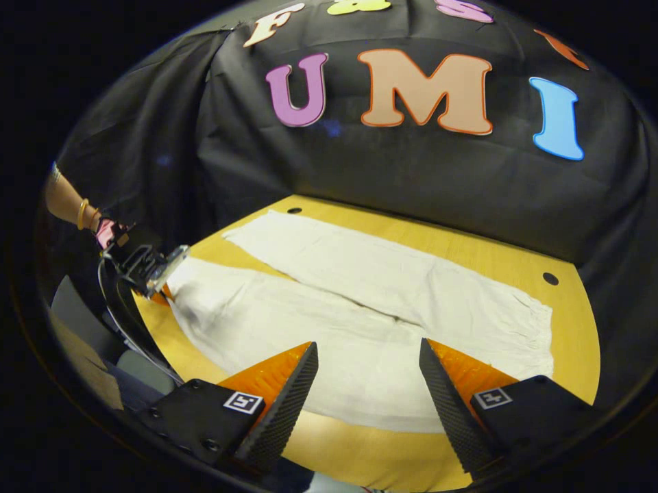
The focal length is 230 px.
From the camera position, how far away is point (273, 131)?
56.8 centimetres

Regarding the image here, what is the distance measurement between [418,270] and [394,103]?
1.361 ft

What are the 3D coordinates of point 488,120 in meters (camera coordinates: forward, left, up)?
(0.279, -0.302, 0.299)

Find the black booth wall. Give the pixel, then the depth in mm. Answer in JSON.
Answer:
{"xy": [406, 178], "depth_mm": 473}

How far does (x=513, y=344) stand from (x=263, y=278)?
477 mm

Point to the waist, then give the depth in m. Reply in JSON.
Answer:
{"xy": [529, 329], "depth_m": 0.227}

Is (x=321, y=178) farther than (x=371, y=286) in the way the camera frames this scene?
Yes

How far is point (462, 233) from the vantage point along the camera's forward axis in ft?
1.607

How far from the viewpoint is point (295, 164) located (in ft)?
2.011

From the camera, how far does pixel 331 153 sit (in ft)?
1.740

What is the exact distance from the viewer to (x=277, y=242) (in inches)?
21.00

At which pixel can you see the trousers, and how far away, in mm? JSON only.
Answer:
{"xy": [366, 295], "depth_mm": 366}

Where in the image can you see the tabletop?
(571,370)

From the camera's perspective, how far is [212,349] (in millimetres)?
289

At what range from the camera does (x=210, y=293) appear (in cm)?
40.4

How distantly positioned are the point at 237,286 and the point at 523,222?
0.659 meters

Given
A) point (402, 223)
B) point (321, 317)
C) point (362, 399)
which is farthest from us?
point (402, 223)

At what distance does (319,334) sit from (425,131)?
489 millimetres

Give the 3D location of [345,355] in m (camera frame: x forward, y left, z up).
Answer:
(0.274, -0.018, -0.174)

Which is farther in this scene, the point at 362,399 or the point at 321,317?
the point at 321,317

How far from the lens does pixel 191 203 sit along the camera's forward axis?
0.815 metres
